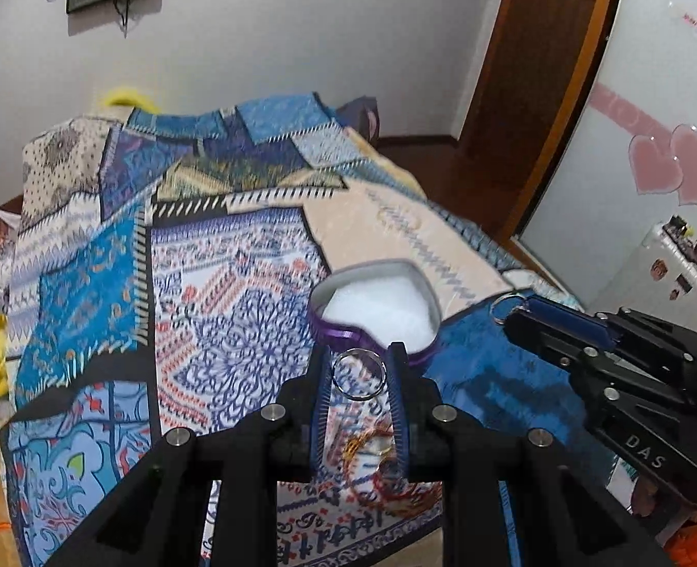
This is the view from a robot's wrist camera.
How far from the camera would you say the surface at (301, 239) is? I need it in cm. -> 32.8 centimetres
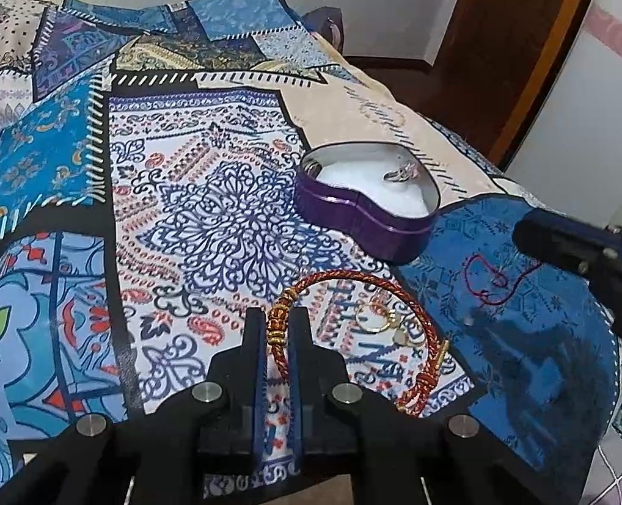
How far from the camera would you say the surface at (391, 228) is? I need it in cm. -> 22.6 centimetres
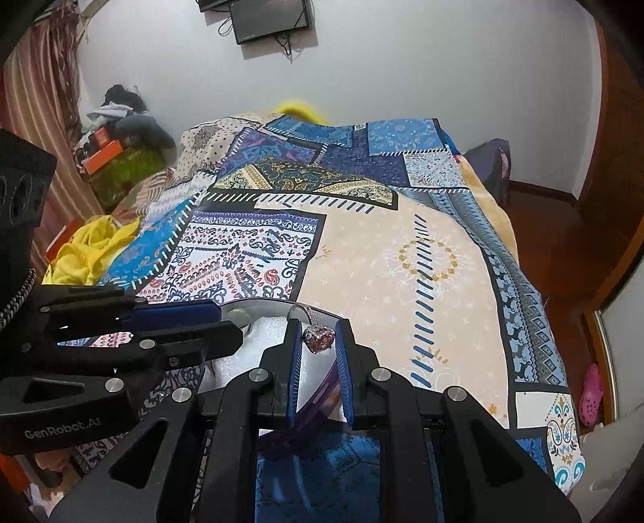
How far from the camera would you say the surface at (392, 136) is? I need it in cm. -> 55.6 centimetres
